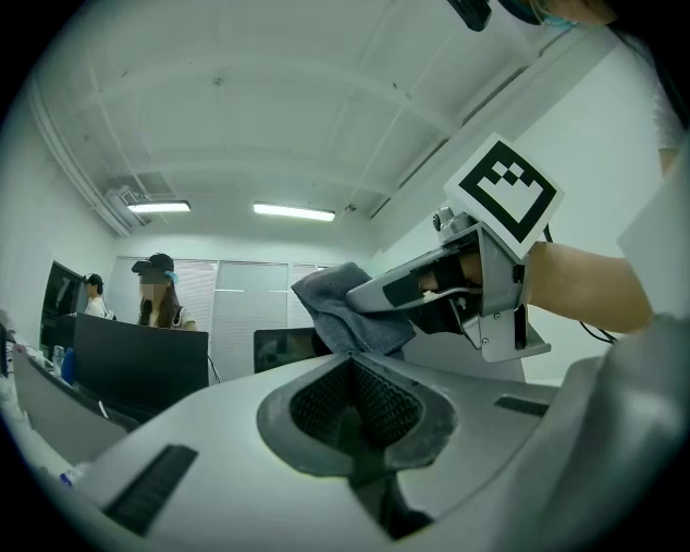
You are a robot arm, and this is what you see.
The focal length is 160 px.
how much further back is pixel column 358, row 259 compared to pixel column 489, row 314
3.20 metres
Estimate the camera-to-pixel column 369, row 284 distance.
0.13 metres
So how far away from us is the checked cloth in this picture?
I can't spot any checked cloth.
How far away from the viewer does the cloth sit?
0.16 metres
